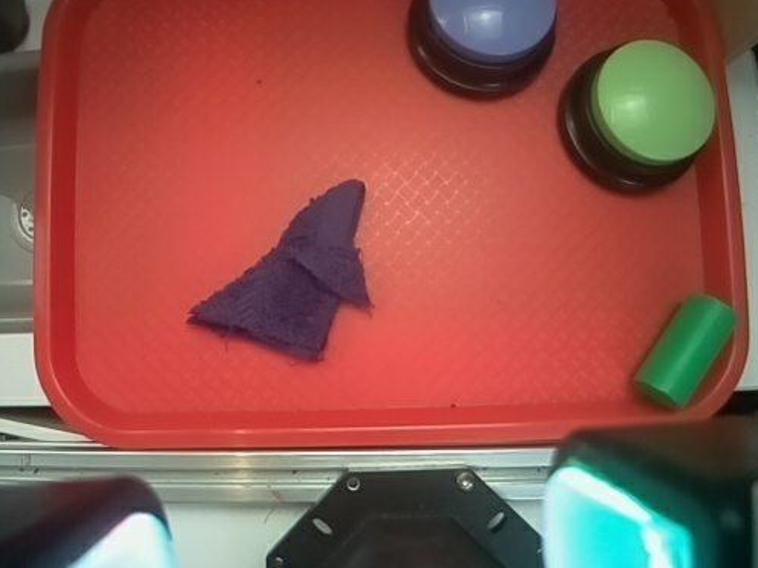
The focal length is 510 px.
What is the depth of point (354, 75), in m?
0.30
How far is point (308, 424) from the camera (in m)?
0.28
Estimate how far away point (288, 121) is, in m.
0.29
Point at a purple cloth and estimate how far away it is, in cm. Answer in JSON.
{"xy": [293, 282], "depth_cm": 27.2}
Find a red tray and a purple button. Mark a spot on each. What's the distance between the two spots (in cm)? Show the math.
Red tray: pixel (130, 415), depth ≈ 28.1 cm
Purple button: pixel (484, 16), depth ≈ 27.3 cm
Offset in the image plane ≈ 29.9 cm
Depth offset = 28.1 - 27.3 = 0.8 cm
Distance = √(offset in the image plane² + depth offset²) = √(29.9² + 0.8²) = 29.9 cm
